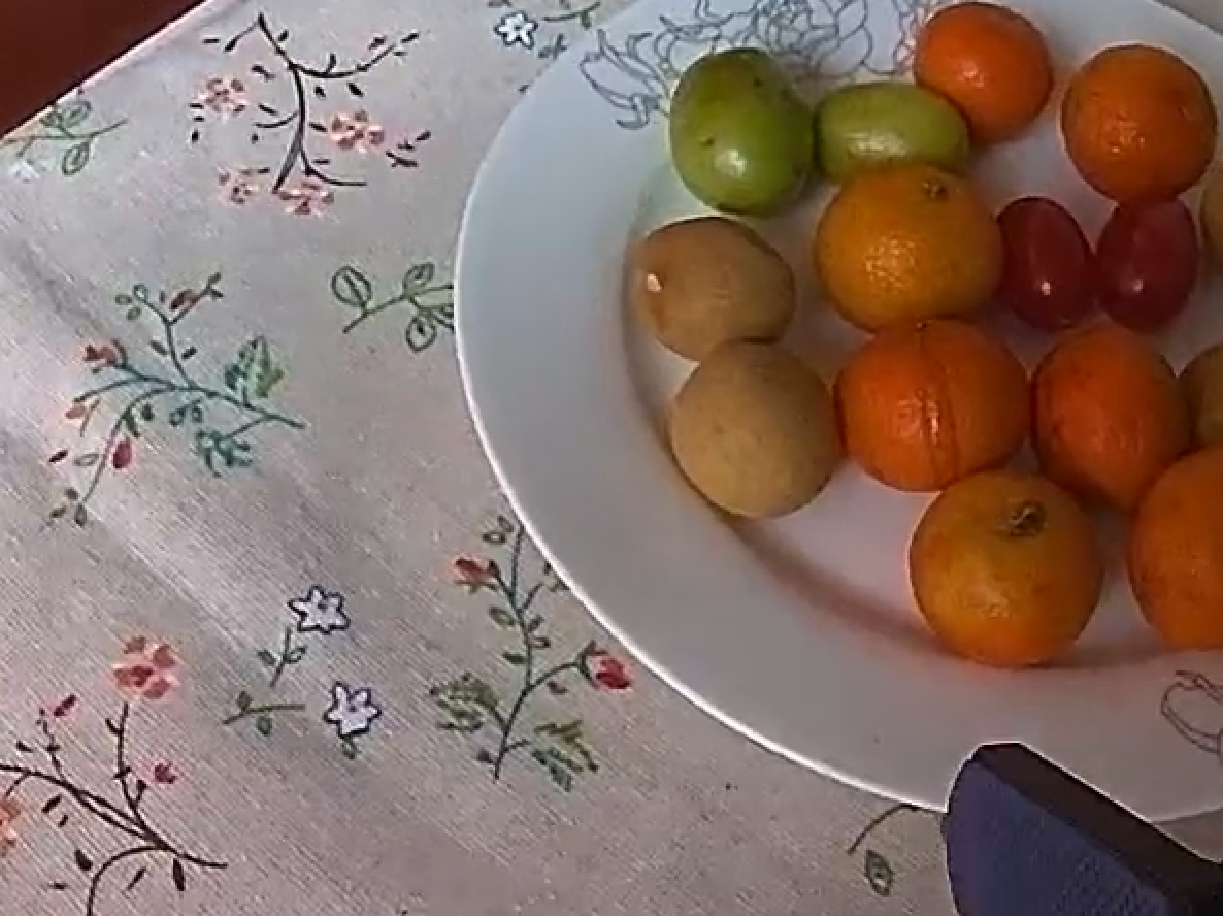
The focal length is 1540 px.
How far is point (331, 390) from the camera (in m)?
0.278
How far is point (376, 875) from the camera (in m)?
0.224
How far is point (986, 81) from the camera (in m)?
0.288
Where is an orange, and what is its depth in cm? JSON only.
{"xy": [1005, 555], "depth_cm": 22.2}
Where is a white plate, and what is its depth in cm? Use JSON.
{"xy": [786, 630], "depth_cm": 23.8}
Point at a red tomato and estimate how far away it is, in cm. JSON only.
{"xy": [1050, 285], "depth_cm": 26.7}
